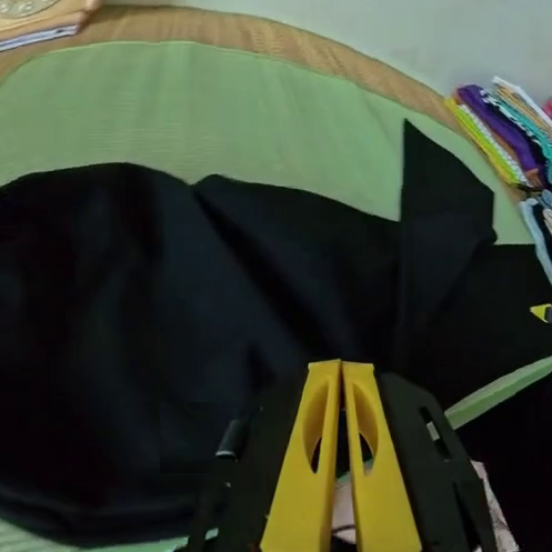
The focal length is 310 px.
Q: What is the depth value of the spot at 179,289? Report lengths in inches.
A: 9.1 inches
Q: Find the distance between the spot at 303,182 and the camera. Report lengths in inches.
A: 15.4 inches
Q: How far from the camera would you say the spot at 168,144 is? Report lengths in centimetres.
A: 35.6 centimetres
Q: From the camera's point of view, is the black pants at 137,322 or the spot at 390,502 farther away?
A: the black pants at 137,322
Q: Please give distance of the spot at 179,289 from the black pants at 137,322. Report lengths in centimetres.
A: 3.9 centimetres
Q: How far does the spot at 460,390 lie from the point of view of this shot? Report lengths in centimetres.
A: 29.1 centimetres
